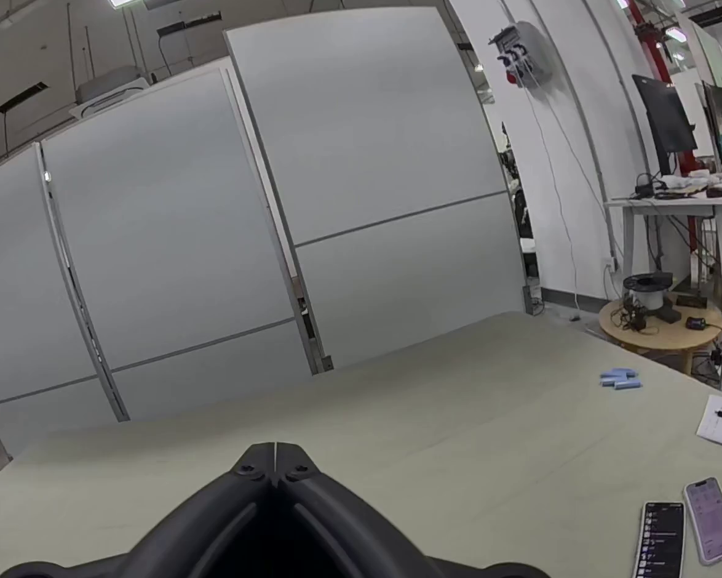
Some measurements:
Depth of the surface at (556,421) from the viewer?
615 millimeters
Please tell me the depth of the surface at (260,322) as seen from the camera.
1467 millimeters
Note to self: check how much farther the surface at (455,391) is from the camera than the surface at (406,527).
385 millimeters
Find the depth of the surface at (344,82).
1450 millimeters
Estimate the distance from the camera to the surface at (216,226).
1375 millimeters
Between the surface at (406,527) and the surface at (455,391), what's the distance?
430 millimeters
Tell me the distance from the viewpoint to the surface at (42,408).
1188 millimeters
